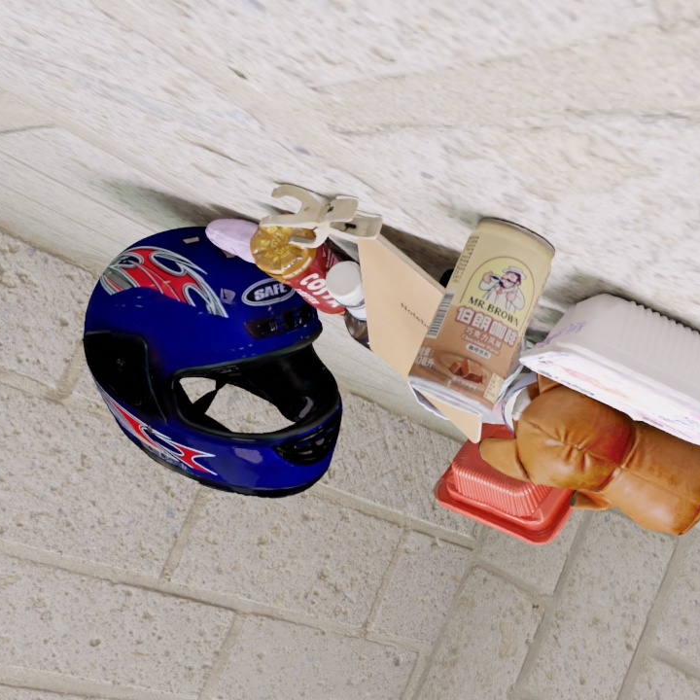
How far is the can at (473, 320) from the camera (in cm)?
57.1
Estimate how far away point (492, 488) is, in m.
1.085
